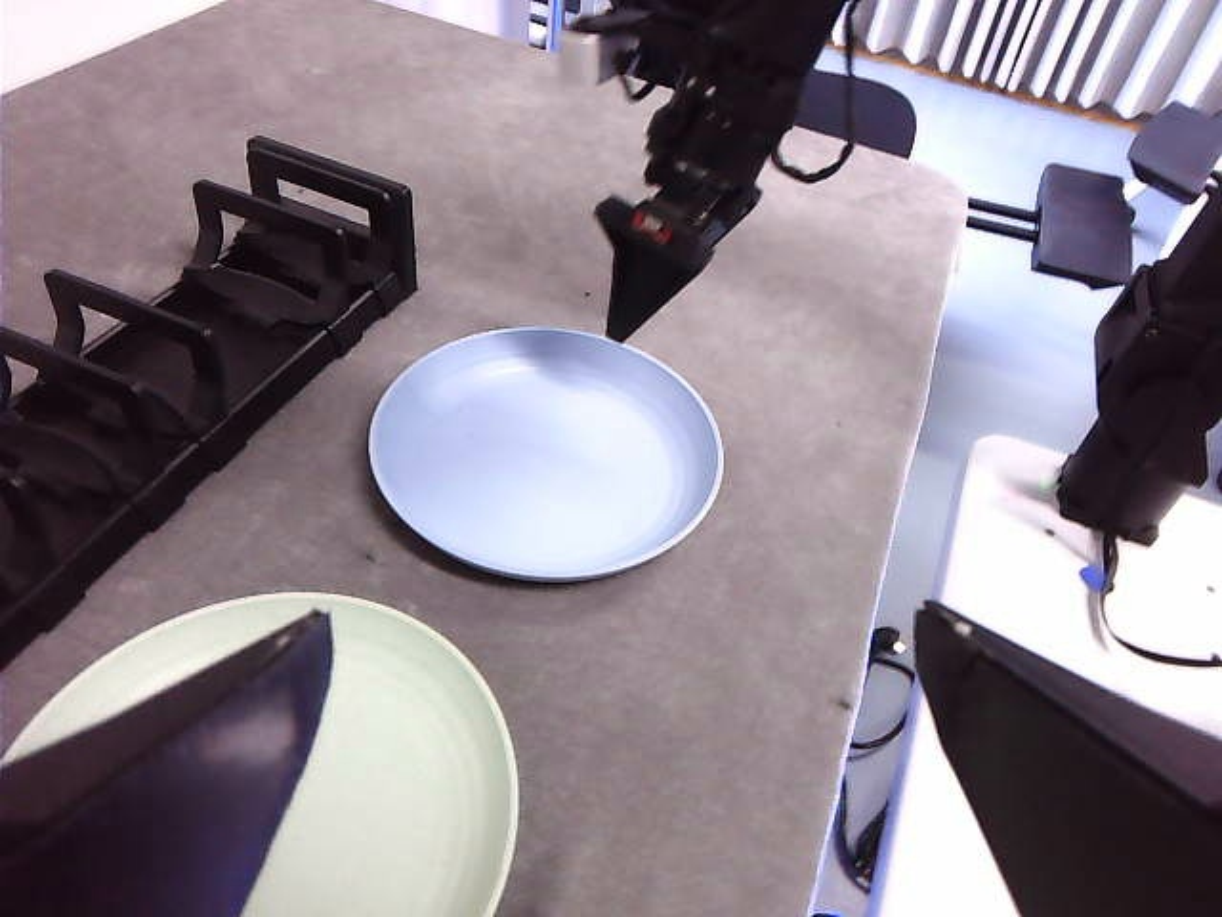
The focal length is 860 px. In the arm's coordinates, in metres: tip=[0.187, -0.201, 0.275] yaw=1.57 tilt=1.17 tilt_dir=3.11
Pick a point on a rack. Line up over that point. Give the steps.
Rack: at (193, 363)
Spot straight below the gripper: below the picture
Error right in the picture ~ -0.216 m
Error up in the picture ~ 0.299 m
Picture right, in the arm's axes = (cos(yaw), sin(yaw)) = (cos(1.57), sin(1.57)) = (0.001, 1.000)
Picture up, in the arm's axes = (-sin(yaw), cos(yaw)) = (-1.000, 0.001)
Move = error right * picture right + error up * picture up = -0.216 * (0.001, 1.000) + 0.299 * (-1.000, 0.001) = (-0.299, -0.216) m
Goal = tip + move = (0.187, -0.201) + (-0.299, -0.216) = (-0.112, -0.417) m
Length of the move = sqrt((-0.299)**2 + (-0.216)**2) = 0.369 m
Lined up already (within 0.02 m)? 0.369 >= 0.02, so no
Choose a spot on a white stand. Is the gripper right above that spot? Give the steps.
White stand: at (1012, 574)
Spot straight below the gripper: below the picture
Error right in the picture ~ 0.239 m
Error up in the picture ~ 0.245 m
Picture right, in the arm's axes = (cos(yaw), sin(yaw)) = (cos(1.57), sin(1.57)) = (0.001, 1.000)
Picture up, in the arm's axes = (-sin(yaw), cos(yaw)) = (-1.000, 0.001)
Move = error right * picture right + error up * picture up = 0.239 * (0.001, 1.000) + 0.245 * (-1.000, 0.001) = (-0.245, 0.239) m
Goal = tip + move = (0.187, -0.201) + (-0.245, 0.239) = (-0.058, 0.038) m
Length of the move = sqrt((-0.245)**2 + 0.239**2) = 0.342 m
Lined up (within 0.02 m)? 0.342 >= 0.02, so no
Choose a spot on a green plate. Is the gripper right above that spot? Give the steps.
Green plate: at (361, 767)
Spot straight below the gripper: below the picture
Error right in the picture ~ -0.096 m
Error up in the picture ~ 0.110 m
Picture right, in the arm's axes = (cos(yaw), sin(yaw)) = (cos(1.57), sin(1.57)) = (0.001, 1.000)
Picture up, in the arm's axes = (-sin(yaw), cos(yaw)) = (-1.000, 0.001)
Move = error right * picture right + error up * picture up = -0.096 * (0.001, 1.000) + 0.110 * (-1.000, 0.001) = (-0.110, -0.096) m
Goal = tip + move = (0.187, -0.201) + (-0.110, -0.096) = (0.077, -0.297) m
Length of the move = sqrt((-0.110)**2 + (-0.096)**2) = 0.146 m
Lined up (within 0.02 m)? 0.146 >= 0.02, so no
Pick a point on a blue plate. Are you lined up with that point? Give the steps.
Blue plate: at (547, 447)
Spot straight below the gripper: below the picture
Error right in the picture ~ -0.030 m
Error up in the picture ~ 0.312 m
Picture right, in the arm's axes = (cos(yaw), sin(yaw)) = (cos(1.57), sin(1.57)) = (0.001, 1.000)
Picture up, in the arm's axes = (-sin(yaw), cos(yaw)) = (-1.000, 0.001)
Move = error right * picture right + error up * picture up = -0.030 * (0.001, 1.000) + 0.312 * (-1.000, 0.001) = (-0.312, -0.030) m
Goal = tip + move = (0.187, -0.201) + (-0.312, -0.030) = (-0.125, -0.231) m
Length of the move = sqrt((-0.312)**2 + (-0.030)**2) = 0.313 m
Lined up (within 0.02 m)? 0.313 >= 0.02, so no
